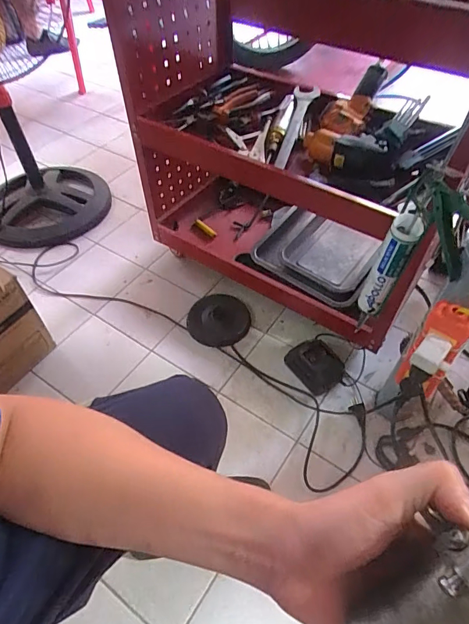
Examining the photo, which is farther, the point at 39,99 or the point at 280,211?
the point at 39,99

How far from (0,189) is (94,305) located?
52.6cm

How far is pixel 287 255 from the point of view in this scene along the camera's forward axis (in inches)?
39.52

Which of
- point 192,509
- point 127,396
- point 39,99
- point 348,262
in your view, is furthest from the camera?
point 39,99

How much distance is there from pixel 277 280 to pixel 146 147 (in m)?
0.424

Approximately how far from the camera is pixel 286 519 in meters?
0.233

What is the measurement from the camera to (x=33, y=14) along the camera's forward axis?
157.3cm

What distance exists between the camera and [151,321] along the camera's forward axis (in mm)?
1011

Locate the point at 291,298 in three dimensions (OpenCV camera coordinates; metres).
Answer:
(0.140, -0.032, 0.994)

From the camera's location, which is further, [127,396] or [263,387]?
[263,387]

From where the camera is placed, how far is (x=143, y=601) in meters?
0.675

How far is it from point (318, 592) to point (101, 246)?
108.0cm

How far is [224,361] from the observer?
0.943m

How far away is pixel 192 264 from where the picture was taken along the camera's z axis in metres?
1.096

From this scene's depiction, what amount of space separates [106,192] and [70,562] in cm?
113.4

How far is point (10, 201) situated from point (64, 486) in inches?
44.75

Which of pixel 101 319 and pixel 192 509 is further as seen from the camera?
pixel 101 319

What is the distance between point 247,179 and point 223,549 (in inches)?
25.54

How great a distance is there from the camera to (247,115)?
847 millimetres

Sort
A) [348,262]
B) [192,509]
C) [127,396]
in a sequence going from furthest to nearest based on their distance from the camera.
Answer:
[348,262] → [127,396] → [192,509]

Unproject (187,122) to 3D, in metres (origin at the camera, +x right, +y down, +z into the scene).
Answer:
(-0.100, -0.400, 0.857)

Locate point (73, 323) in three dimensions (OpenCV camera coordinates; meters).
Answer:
(-0.408, 0.030, 1.027)

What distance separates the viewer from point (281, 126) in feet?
2.776
